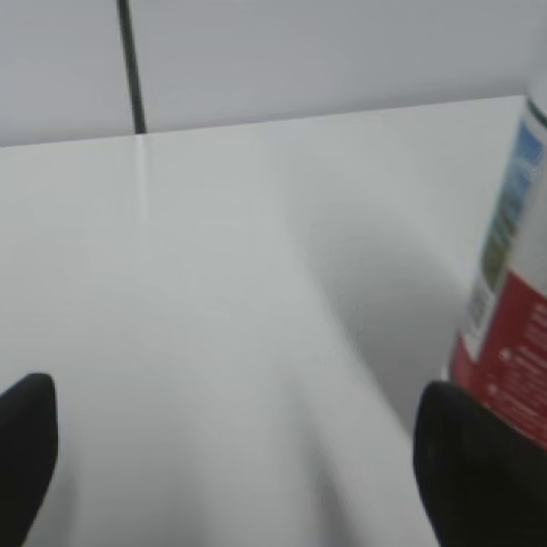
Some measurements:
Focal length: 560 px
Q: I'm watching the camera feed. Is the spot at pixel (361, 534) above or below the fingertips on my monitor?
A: below
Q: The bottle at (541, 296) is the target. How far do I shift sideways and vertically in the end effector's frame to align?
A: 0.07 meters right / 0.02 meters up
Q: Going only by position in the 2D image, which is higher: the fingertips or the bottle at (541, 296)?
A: the bottle at (541, 296)
